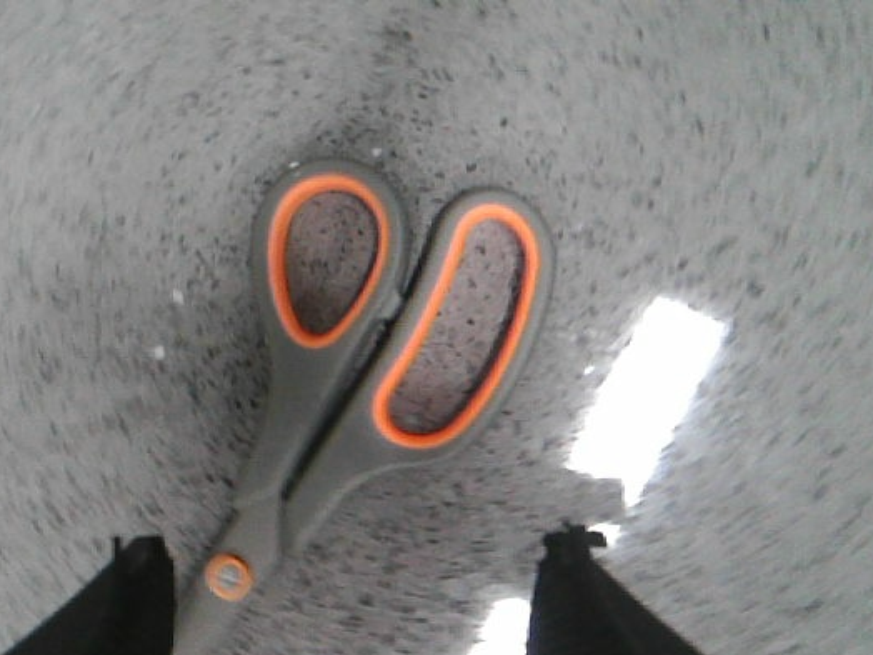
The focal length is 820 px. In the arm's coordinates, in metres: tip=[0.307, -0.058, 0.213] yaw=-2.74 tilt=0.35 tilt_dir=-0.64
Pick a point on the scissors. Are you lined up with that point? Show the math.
Scissors: at (330, 432)
Spot straight below the gripper: (414, 472)
Offset right in the picture ≈ -0.020 m
Offset up in the picture ≈ 0.011 m
Picture right, in the arm's axes = (cos(yaw), sin(yaw)) = (cos(-2.74), sin(-2.74)) = (-0.920, -0.391)
Picture up, in the arm's axes = (-sin(yaw), cos(yaw)) = (0.391, -0.920)
Move = offset right · picture right + offset up · picture up = -0.020 · (-0.920, -0.391) + 0.011 · (0.391, -0.920) = (0.023, -0.002) m
Goal = tip + move = (0.307, -0.058) + (0.023, -0.002) = (0.330, -0.060) m
Distance to move = √(0.023² + (-0.002)²) = 0.023 m
Lined up (within 0.02 m)? 0.023 ≥ 0.02, so no
